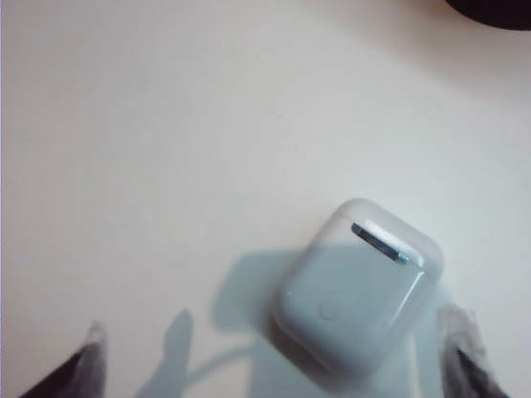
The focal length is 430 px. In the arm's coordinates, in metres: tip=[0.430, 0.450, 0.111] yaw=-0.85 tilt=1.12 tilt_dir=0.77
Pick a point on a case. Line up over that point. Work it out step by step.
Case: pixel (359, 284)
Going straight down, the gripper lands at: (304, 389)
Gap right in the image ≈ 0.020 m
Gap up in the image ≈ 0.028 m
Image right, in the arm's axes = (cos(yaw), sin(yaw)) = (cos(-0.85), sin(-0.85)) = (0.660, -0.751)
Image up, in the arm's axes = (-sin(yaw), cos(yaw)) = (0.751, 0.660)
Move = gap right · image right + gap up · image up = 0.020 · (0.660, -0.751) + 0.028 · (0.751, 0.660) = (0.034, 0.003) m
Goal = tip + move = (0.430, 0.450) + (0.034, 0.003) = (0.464, 0.453) m
Distance to move = √(0.034² + 0.003²) = 0.034 m
Lined up before the move (within 0.02 m)? 0.034 ≥ 0.02, so no
